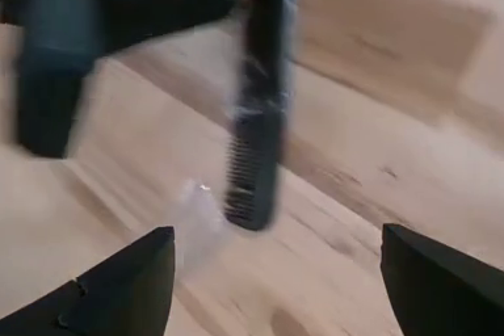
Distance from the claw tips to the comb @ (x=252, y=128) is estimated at 10.9 centimetres.
